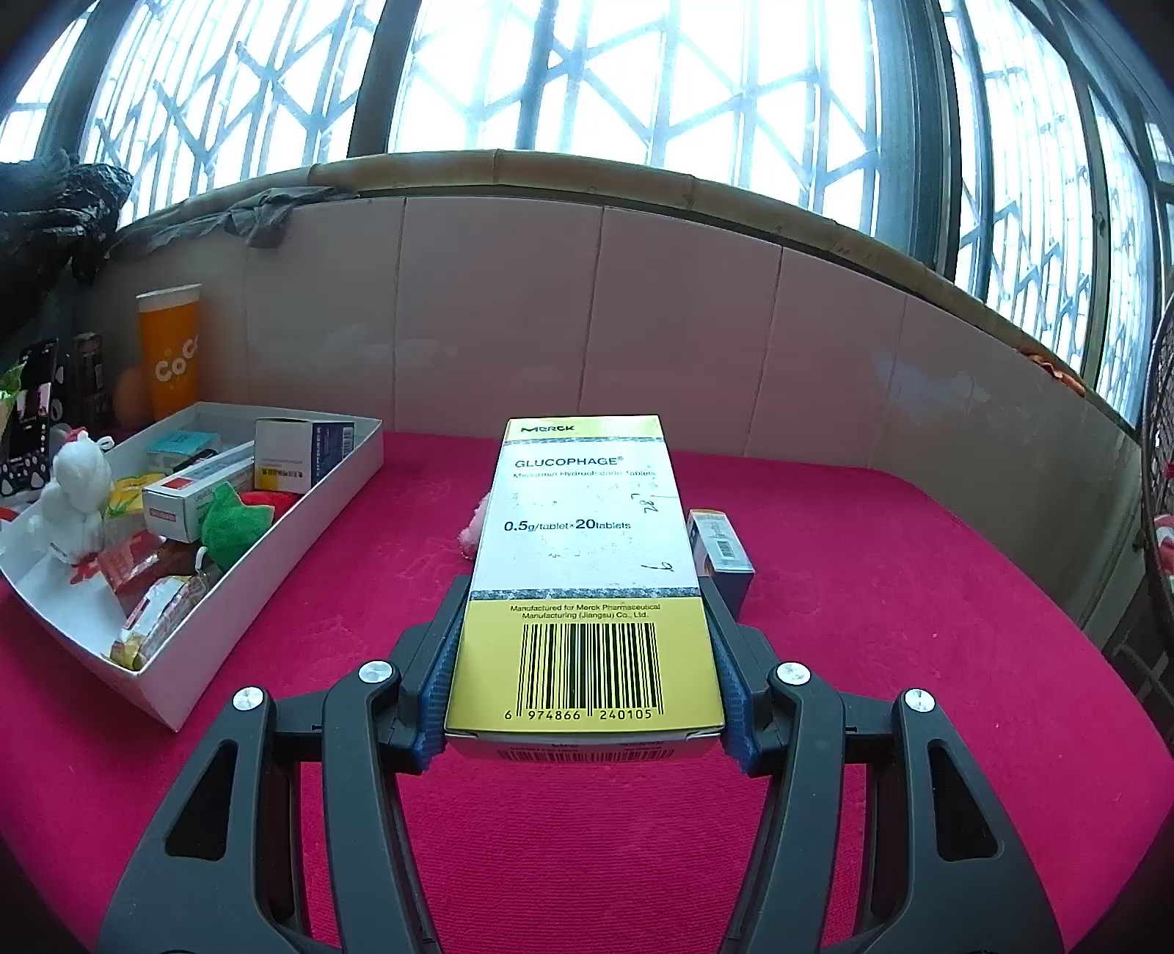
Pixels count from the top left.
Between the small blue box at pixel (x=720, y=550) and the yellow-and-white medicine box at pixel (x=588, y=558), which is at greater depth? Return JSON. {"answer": "small blue box"}
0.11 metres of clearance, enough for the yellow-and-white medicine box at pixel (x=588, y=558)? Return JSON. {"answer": true}
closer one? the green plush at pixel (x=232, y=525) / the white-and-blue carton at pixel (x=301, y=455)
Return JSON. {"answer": "green plush"}
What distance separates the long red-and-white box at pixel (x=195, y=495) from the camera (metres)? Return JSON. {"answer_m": 0.188}
